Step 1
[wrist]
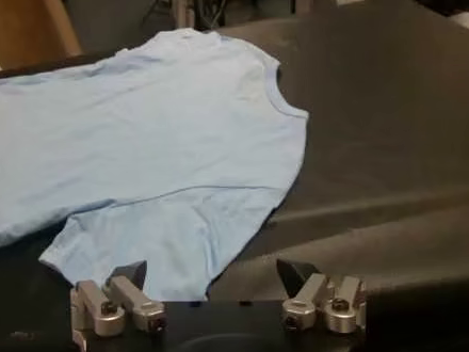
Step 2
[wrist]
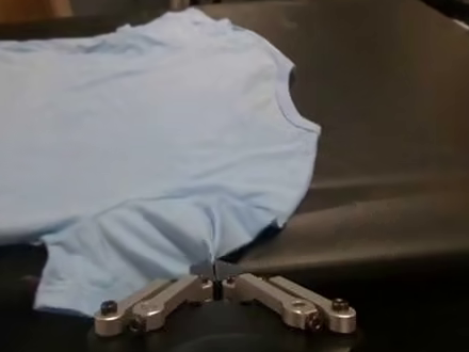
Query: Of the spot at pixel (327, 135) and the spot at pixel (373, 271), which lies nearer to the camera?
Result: The spot at pixel (373, 271) is nearer.
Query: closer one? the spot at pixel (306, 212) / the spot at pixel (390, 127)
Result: The spot at pixel (306, 212) is closer to the camera.
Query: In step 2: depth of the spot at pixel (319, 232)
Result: 28 cm.
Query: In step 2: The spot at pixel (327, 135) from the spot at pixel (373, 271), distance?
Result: Approximately 15 cm.
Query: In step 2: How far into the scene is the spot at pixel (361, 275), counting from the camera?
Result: Around 28 cm.
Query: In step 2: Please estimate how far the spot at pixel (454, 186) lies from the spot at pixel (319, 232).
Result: It comes to 13 cm.
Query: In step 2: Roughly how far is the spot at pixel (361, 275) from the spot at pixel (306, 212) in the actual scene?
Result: It comes to 6 cm.
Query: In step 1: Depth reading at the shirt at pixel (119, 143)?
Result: I'd estimate 42 cm.
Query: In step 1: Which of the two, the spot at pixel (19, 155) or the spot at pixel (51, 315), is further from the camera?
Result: The spot at pixel (19, 155) is the more distant one.
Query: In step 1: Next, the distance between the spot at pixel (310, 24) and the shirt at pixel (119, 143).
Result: Around 46 cm.
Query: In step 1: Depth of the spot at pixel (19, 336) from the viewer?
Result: Somewhere near 24 cm.
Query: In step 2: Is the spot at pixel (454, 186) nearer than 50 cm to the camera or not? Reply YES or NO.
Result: YES
